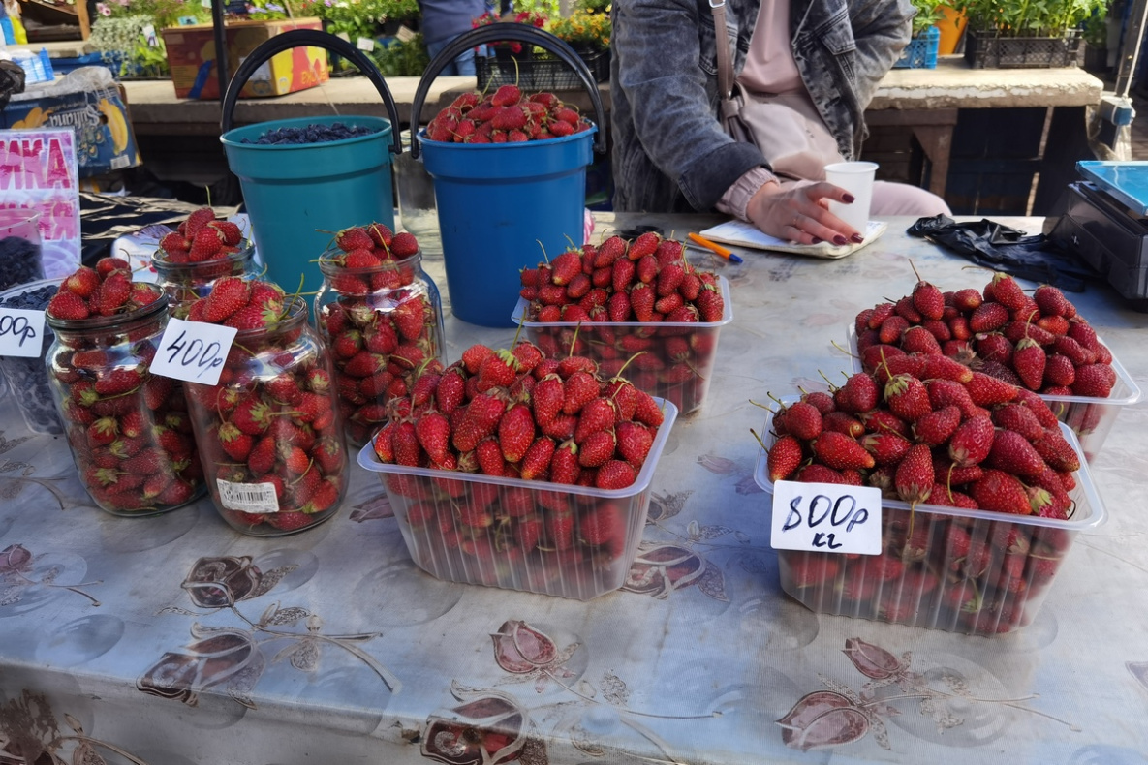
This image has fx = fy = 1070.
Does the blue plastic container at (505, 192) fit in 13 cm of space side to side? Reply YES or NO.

NO

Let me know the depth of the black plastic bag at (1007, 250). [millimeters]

1208 mm

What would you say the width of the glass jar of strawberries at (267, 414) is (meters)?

0.102 m

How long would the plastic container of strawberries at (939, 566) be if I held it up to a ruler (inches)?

8.1 in

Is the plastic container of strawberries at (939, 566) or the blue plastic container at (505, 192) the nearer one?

the plastic container of strawberries

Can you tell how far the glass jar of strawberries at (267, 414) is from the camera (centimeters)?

74.5 cm

